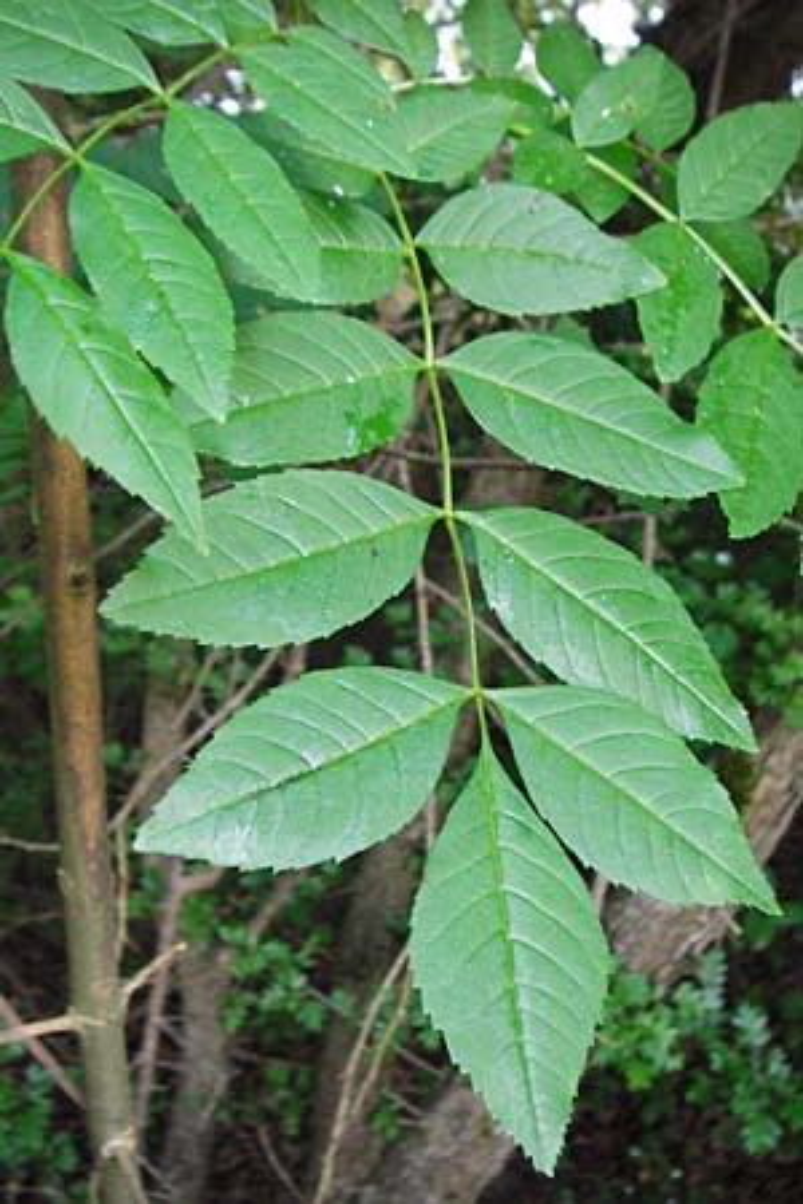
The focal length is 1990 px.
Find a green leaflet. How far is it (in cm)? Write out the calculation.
Pixel: (507, 961)
Edge pixels: (485, 747), (544, 1170)
Span in pixels = √((544 - 485)² + (1170 - 747)²) = 427 px
True span ≈ 9.0 cm
Distance = focal length · true span / span in pixels = 1990 · 9.0 / 427 = 41.9 cm
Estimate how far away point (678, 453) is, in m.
0.477
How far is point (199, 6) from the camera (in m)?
0.477
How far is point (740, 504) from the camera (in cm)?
48.3
